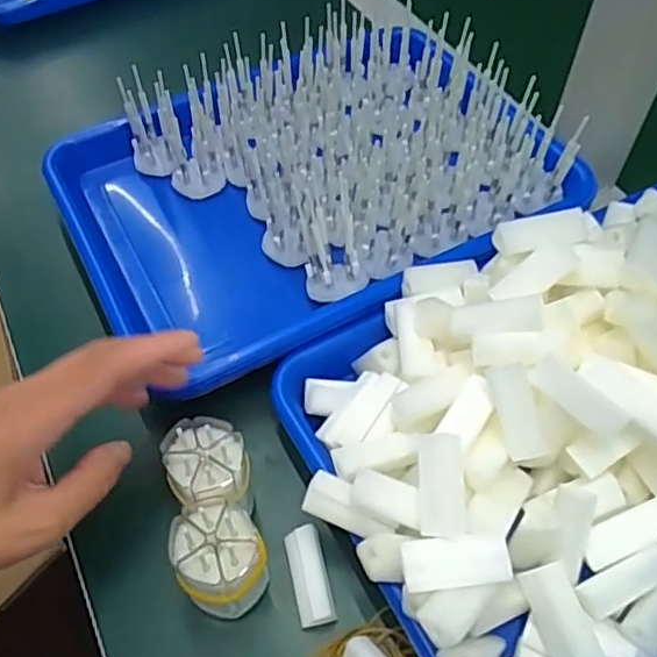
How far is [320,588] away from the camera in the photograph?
13.11 inches

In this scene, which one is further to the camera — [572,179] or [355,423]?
[572,179]

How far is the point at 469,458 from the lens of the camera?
32.0cm

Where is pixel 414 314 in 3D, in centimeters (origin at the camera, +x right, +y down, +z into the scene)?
(4.7, -0.8, 36.8)

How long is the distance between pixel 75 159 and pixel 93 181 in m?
0.022

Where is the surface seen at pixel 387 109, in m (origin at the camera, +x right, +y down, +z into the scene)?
(0.046, -0.170, 0.521)

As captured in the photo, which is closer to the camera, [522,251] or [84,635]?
[522,251]

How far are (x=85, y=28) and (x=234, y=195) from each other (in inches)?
13.35

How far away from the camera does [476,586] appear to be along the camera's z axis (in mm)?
292

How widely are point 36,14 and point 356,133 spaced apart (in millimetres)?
371

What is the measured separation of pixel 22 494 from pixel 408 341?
0.203 meters

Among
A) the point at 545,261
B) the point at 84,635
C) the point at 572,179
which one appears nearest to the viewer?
the point at 545,261

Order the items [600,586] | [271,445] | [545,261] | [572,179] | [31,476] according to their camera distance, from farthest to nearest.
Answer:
[572,179]
[271,445]
[545,261]
[600,586]
[31,476]

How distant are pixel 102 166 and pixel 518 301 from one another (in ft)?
1.101

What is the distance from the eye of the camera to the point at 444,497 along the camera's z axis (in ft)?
1.018

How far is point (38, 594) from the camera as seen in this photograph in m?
0.695

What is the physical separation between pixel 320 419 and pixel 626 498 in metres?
0.158

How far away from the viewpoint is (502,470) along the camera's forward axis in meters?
0.329

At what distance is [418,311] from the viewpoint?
366 mm

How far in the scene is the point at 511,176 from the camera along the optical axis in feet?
1.514

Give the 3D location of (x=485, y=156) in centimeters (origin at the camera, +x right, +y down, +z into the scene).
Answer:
(11.0, -12.1, 47.5)

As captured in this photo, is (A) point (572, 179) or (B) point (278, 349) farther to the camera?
(A) point (572, 179)

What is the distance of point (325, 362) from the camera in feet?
1.295
